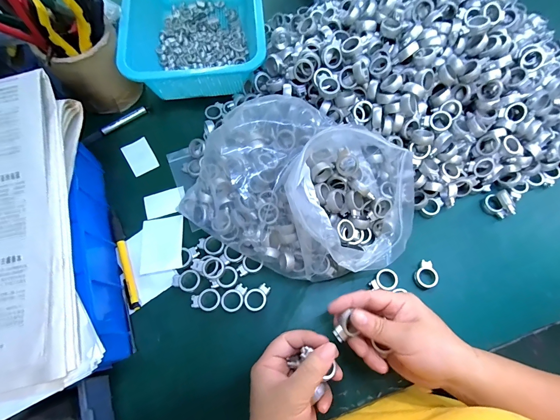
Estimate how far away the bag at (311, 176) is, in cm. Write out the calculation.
Edge pixels: (204, 143), (408, 239)
Physical size across the view ~ 27.3 cm
Size in the image = sqrt((408 - 204)**2 + (239 - 143)**2) = 225 px
Focal length ~ 290 px
Distance from the camera = focal length * physical size / size in the image = 290 * 27.3 / 225 = 35.2 cm
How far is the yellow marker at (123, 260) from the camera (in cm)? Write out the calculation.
Edge pixels: (113, 213), (136, 310)
Physical size across the view ~ 12.4 cm
Size in the image = sqrt((136 - 113)**2 + (310 - 213)**2) = 100 px
Distance from the camera = focal length * physical size / size in the image = 290 * 12.4 / 100 = 36.0 cm
